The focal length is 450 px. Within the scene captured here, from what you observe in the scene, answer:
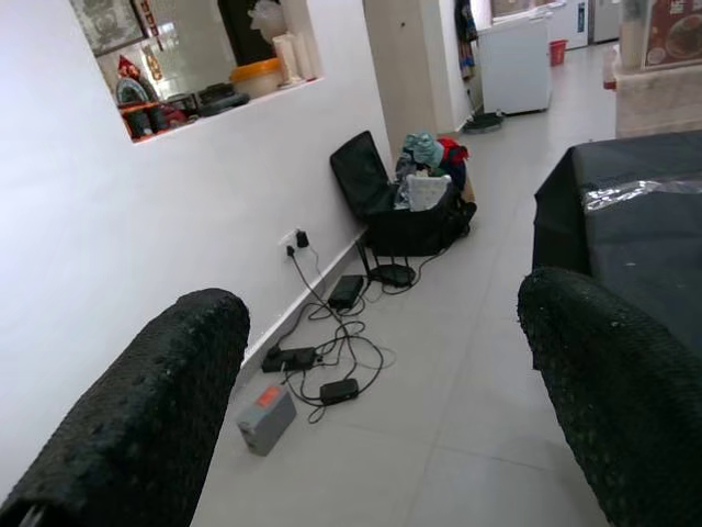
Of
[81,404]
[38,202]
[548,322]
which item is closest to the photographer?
[81,404]

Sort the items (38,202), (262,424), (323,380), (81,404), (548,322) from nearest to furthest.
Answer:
(81,404), (548,322), (38,202), (262,424), (323,380)

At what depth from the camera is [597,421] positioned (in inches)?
2.85

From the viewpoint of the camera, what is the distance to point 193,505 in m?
0.073

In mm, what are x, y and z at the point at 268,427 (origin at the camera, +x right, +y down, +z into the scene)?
(-225, 431, 1128)

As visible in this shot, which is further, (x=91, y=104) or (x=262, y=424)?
(x=262, y=424)

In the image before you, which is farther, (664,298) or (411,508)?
(411,508)

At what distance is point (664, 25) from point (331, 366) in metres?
1.174

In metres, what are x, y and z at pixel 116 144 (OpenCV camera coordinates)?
(-0.539, -0.257, 0.991)

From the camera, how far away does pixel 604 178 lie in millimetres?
524

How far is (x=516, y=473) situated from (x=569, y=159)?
66.4cm

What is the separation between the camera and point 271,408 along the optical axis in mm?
1137

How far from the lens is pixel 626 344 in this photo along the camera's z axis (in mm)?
70

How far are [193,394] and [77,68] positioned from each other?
108.9cm

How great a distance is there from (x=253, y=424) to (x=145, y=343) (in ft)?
3.683

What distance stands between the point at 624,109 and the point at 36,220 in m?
1.291

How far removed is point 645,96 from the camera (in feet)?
3.258

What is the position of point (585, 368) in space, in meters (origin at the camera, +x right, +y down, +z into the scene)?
(0.040, 0.019, 0.076)

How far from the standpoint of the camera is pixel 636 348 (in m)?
0.068

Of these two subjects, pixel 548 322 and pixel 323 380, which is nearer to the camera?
pixel 548 322

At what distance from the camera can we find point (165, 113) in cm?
119.4

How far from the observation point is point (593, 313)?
3.09 inches

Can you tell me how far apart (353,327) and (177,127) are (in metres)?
0.806
